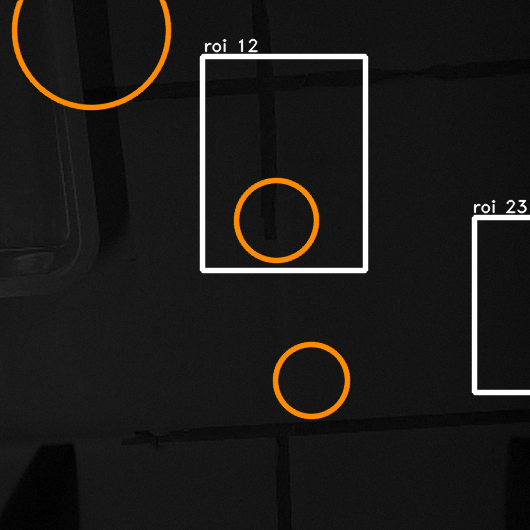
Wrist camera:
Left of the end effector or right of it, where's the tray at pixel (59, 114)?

left

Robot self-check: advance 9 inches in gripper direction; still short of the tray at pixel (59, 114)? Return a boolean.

true

